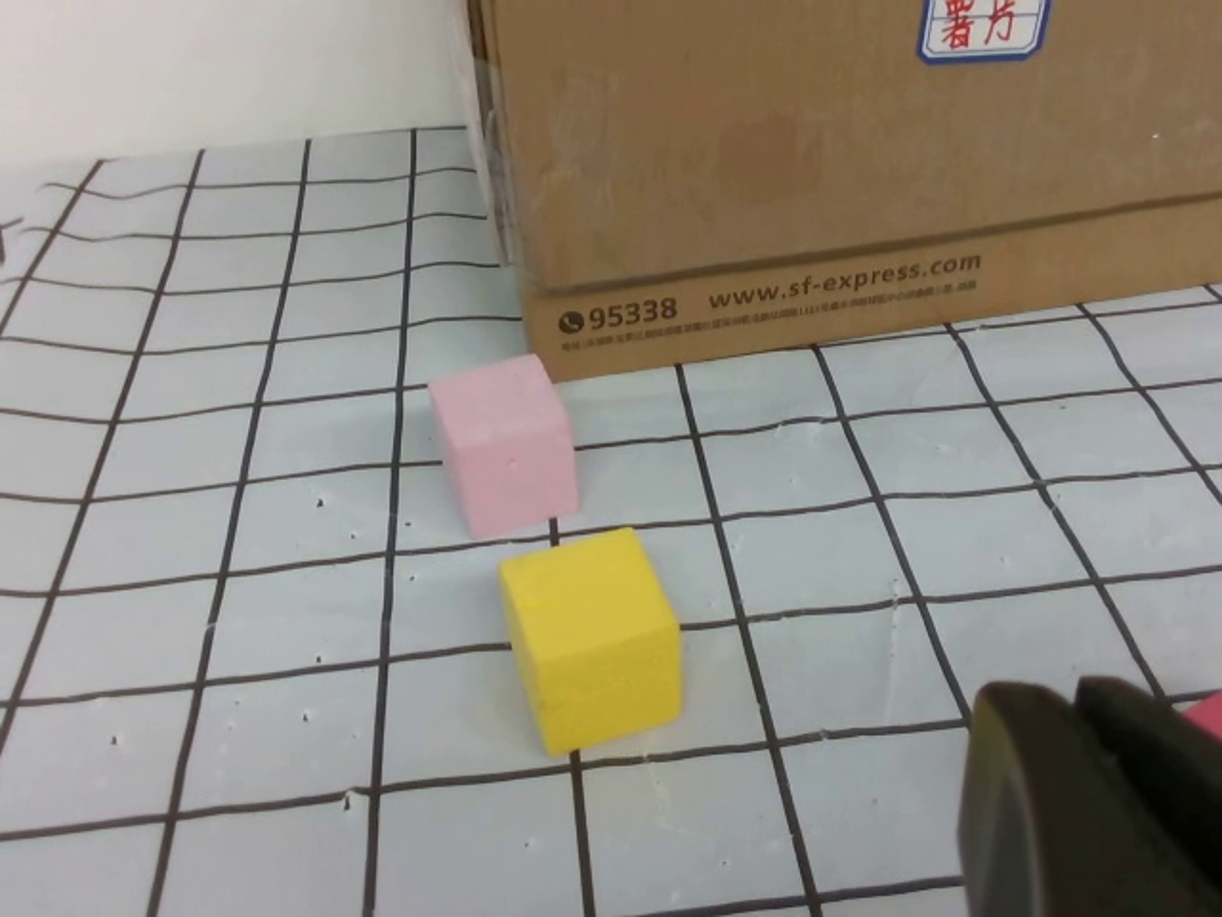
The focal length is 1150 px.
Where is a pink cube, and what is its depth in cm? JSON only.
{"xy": [501, 444], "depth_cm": 32.3}
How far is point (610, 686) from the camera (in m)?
0.271
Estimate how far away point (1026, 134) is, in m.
0.357
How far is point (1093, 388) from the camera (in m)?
0.379
